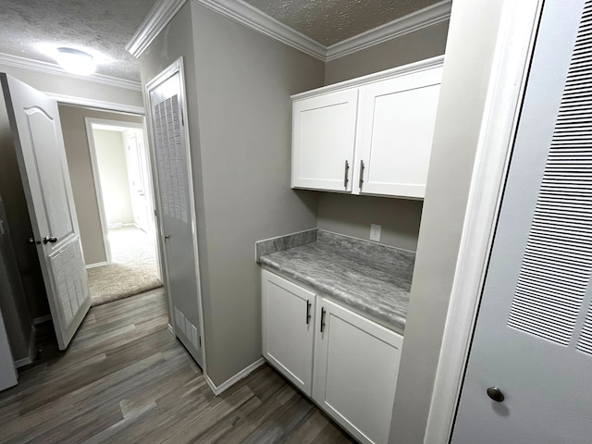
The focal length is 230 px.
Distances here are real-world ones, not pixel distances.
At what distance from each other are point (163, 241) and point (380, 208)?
72.4 inches

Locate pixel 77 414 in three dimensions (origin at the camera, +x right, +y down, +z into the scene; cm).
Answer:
(-139, 123, 150)

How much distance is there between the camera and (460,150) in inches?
26.7

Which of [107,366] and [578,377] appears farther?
[107,366]

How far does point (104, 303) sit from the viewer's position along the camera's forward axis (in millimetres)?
2684

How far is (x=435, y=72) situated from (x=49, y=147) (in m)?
2.92

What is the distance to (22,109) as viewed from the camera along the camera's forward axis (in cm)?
168

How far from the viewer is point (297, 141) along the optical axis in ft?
5.52

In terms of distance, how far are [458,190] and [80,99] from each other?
3409 mm

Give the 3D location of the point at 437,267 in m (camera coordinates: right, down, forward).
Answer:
(0.46, 0.15, 0.76)

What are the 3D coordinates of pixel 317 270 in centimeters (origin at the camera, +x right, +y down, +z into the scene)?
(14, 31, 148)

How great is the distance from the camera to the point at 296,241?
1.92 m

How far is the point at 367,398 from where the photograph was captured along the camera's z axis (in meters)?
1.20

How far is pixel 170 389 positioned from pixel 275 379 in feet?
2.44

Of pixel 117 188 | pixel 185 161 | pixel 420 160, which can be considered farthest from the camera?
pixel 117 188

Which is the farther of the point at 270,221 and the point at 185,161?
the point at 270,221

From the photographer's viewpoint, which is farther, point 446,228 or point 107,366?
point 107,366

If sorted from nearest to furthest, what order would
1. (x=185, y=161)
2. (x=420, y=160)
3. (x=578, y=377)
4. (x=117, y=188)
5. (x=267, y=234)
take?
(x=578, y=377) → (x=420, y=160) → (x=185, y=161) → (x=267, y=234) → (x=117, y=188)

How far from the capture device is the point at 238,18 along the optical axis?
4.31 feet

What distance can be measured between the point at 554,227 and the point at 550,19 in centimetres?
47

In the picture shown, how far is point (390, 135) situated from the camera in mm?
1227

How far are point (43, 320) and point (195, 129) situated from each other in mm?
2672

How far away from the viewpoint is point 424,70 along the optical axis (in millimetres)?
1071
